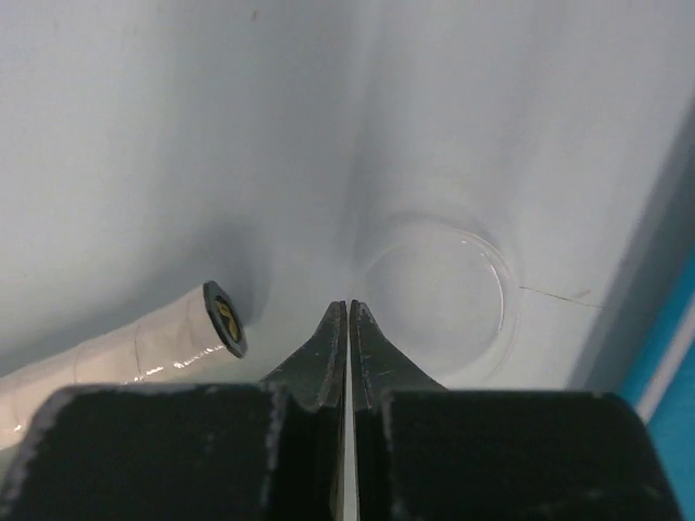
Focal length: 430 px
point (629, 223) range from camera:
15.9 cm
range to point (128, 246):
16.5 cm
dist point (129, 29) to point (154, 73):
1.7 cm
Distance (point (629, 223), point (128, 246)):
19.3 cm
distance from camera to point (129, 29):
15.3 cm
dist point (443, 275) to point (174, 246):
10.5 cm
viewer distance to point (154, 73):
15.5 cm
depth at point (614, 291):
16.3 cm
